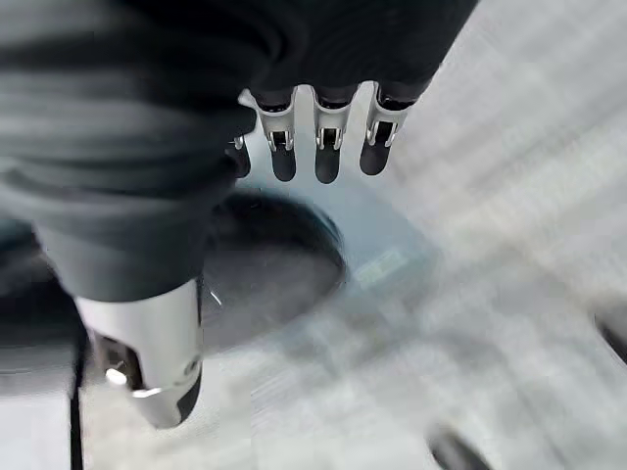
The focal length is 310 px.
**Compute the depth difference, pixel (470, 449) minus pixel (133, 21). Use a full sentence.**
Measured from the camera, pixel (470, 449) sits behind pixel (133, 21) by 18.6 inches.

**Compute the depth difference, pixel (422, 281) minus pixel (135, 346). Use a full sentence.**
Measured from the camera, pixel (422, 281) sits behind pixel (135, 346) by 21.0 inches.

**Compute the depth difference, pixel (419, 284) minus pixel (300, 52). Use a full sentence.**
Measured from the camera, pixel (419, 284) sits behind pixel (300, 52) by 21.0 inches.

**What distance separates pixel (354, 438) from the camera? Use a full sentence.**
From where the picture was taken, pixel (354, 438) is about 24.7 inches away.

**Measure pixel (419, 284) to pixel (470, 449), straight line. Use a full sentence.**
The segment joining pixel (419, 284) and pixel (470, 449) has a length of 11.1 inches.

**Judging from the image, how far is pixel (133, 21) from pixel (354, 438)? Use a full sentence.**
The distance from pixel (133, 21) to pixel (354, 438) is 28.8 inches.

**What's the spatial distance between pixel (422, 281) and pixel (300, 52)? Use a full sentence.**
The 3D distance between pixel (422, 281) and pixel (300, 52) comes to 23.3 inches.

